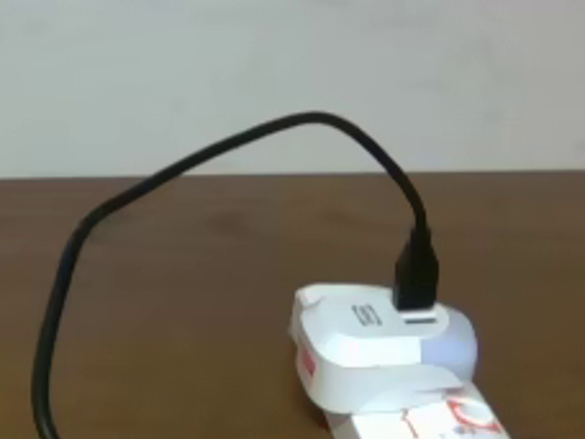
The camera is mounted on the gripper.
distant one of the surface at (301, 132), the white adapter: The surface at (301, 132)
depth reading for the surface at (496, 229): 0.588 metres
